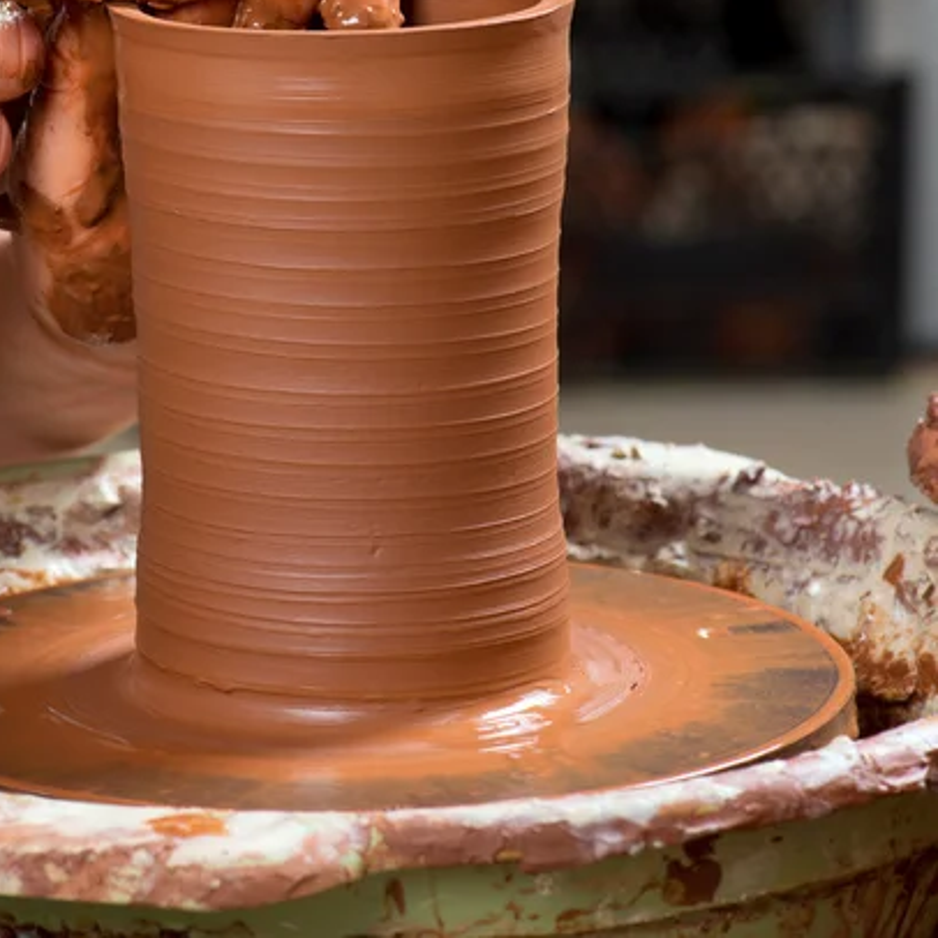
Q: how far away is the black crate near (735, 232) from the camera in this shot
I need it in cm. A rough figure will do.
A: I'd estimate 317 centimeters.
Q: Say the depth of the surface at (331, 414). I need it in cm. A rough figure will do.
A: Close to 164 centimeters.
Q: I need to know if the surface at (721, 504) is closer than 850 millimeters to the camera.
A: no
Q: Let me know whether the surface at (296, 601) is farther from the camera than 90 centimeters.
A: yes
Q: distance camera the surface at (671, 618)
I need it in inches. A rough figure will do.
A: Somewhere near 68 inches.
